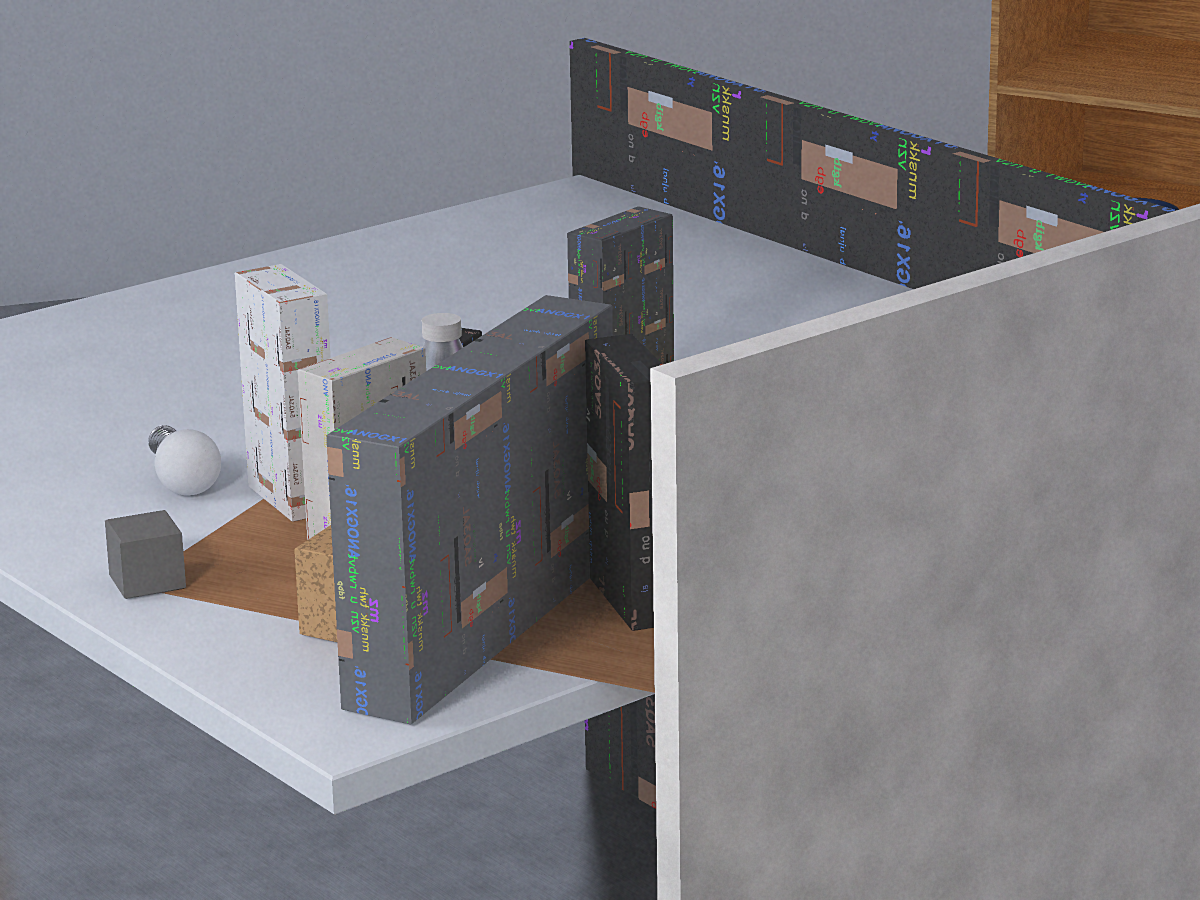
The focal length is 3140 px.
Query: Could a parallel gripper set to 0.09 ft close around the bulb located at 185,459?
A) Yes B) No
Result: B) No
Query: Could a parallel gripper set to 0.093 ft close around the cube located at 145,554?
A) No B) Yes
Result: A) No
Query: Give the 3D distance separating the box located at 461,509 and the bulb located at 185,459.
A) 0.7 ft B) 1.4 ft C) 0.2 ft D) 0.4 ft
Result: B) 1.4 ft
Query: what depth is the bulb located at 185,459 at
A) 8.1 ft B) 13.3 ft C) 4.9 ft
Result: A) 8.1 ft
